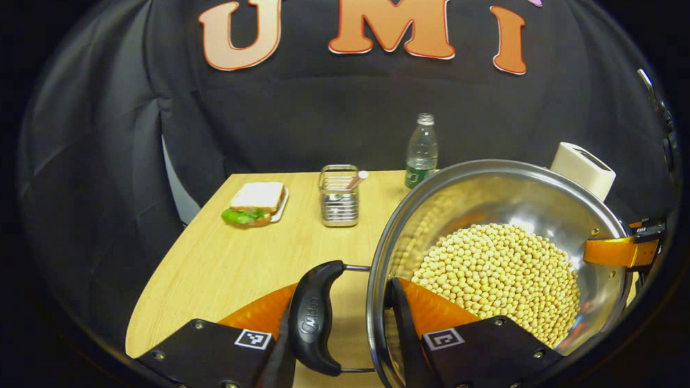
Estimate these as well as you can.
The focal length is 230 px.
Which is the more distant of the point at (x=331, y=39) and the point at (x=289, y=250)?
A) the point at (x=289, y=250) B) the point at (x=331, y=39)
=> B
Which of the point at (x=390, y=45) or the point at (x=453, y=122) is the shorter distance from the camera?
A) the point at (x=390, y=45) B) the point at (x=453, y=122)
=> A
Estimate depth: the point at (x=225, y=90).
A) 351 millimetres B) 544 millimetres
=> B
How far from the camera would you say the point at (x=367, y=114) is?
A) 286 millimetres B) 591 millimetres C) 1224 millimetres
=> B
